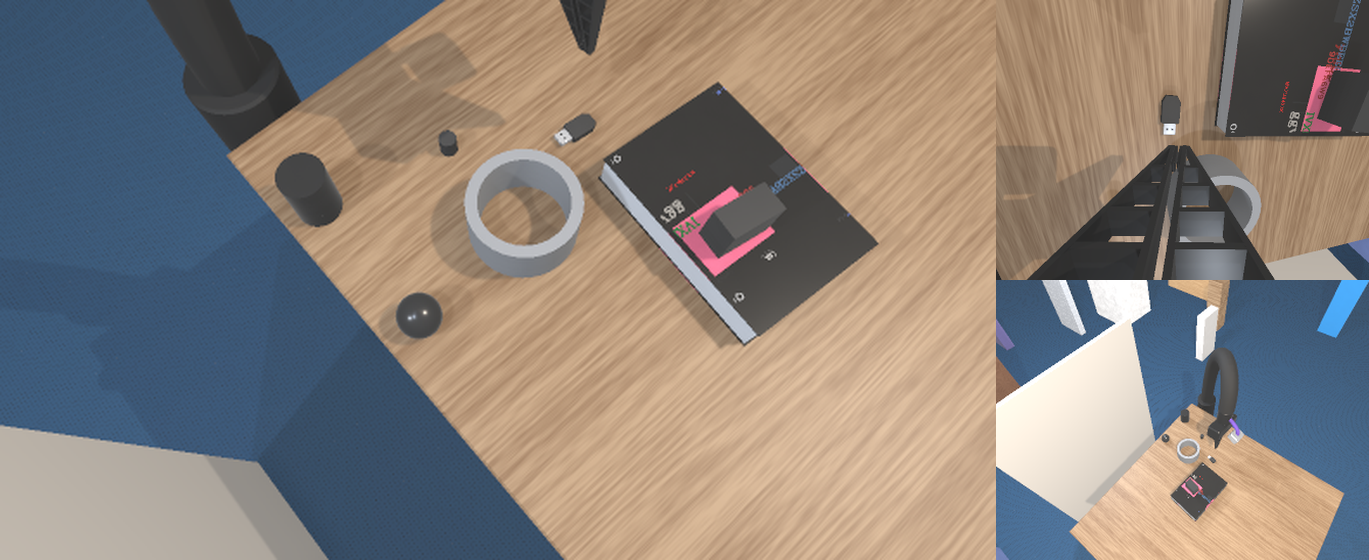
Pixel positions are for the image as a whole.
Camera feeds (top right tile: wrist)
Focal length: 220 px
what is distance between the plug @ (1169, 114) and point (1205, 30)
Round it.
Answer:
3 inches
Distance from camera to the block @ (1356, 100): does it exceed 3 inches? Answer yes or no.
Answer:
yes
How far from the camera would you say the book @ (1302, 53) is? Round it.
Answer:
7 inches
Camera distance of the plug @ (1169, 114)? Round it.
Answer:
8 inches
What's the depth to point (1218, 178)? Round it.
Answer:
8 inches
